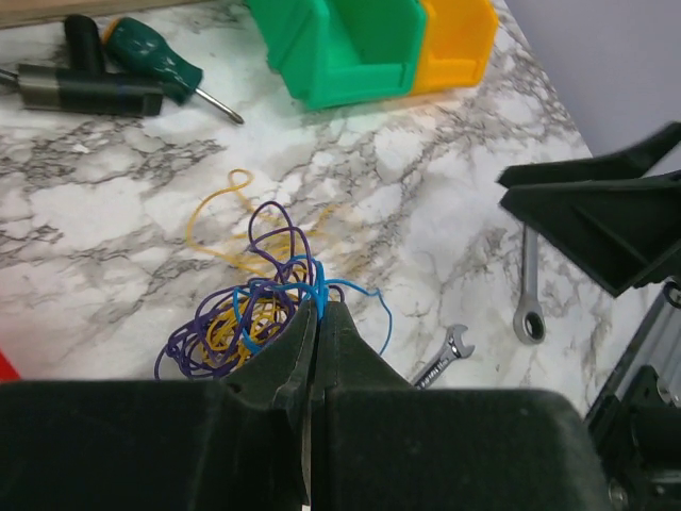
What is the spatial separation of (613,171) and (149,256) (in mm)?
317

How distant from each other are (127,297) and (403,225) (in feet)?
0.76

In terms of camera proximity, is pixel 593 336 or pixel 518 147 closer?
pixel 593 336

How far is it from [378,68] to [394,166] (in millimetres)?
87

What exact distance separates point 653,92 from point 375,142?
17.84 inches

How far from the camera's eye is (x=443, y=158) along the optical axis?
434 millimetres

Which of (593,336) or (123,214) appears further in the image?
(593,336)

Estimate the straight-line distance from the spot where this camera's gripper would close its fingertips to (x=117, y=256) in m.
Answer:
0.16

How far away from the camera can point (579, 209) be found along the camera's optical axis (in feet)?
0.75

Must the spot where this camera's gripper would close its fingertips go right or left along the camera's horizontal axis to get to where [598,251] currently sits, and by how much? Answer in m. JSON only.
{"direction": "right", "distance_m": 0.149}

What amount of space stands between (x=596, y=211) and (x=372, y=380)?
0.675ft

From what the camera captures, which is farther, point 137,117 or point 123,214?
point 137,117

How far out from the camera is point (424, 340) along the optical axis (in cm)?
34.7

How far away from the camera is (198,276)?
26.6cm

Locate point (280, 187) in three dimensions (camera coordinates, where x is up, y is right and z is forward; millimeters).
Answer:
(56, -48, 319)

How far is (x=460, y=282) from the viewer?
39.1 cm

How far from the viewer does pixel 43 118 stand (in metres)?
0.25

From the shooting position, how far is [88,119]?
0.26 m

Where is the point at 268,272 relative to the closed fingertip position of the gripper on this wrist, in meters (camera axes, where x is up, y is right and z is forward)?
(0.011, -0.046, 0.143)

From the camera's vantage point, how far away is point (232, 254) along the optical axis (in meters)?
0.28

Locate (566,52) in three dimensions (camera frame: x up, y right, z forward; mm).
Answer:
(313, 336, 621)

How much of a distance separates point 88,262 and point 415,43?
310 mm

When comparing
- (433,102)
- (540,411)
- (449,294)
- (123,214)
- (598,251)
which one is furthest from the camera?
(433,102)

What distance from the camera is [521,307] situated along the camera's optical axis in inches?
16.53

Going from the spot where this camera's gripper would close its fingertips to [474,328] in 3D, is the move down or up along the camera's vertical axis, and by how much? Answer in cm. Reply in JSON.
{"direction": "down", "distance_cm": 4.3}

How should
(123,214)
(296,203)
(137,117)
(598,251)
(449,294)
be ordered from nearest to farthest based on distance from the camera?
1. (598,251)
2. (123,214)
3. (137,117)
4. (296,203)
5. (449,294)

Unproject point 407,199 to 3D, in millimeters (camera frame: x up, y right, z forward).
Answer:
(57, 59, 387)
